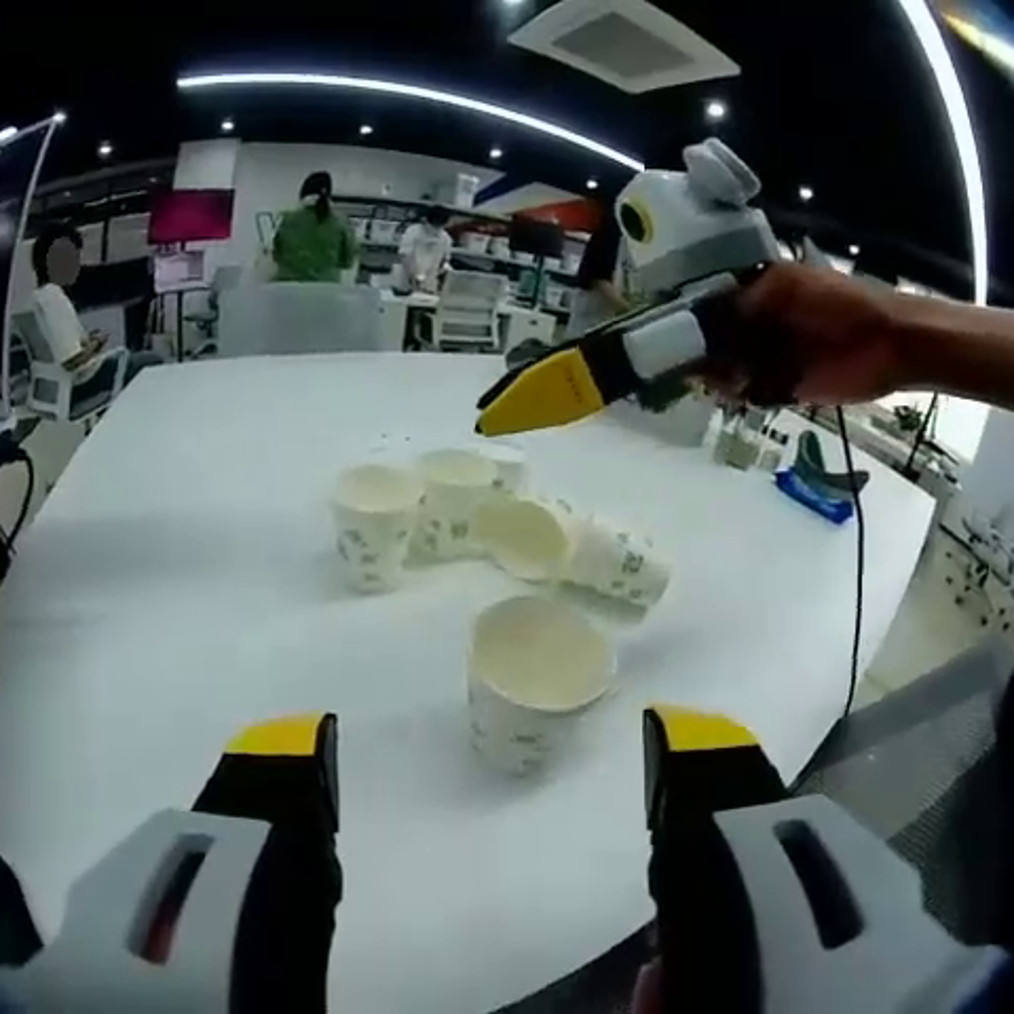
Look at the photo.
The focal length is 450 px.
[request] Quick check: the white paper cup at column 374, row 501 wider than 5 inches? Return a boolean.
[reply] False
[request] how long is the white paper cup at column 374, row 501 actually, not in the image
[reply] 3.9 inches.
